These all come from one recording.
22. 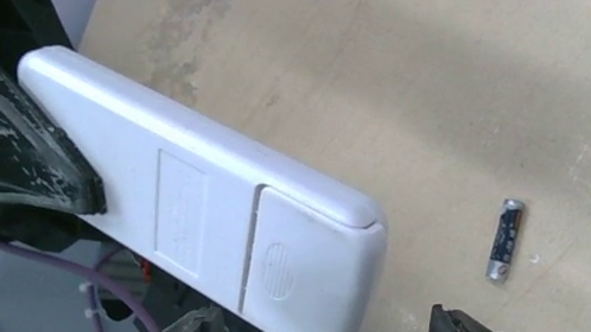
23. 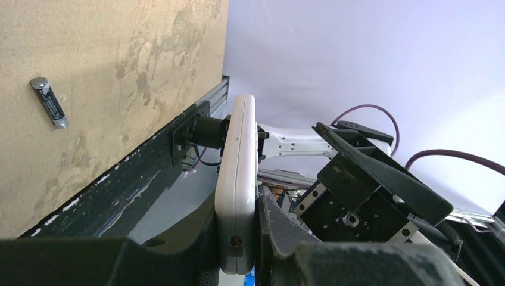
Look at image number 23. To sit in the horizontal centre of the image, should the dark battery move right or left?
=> right
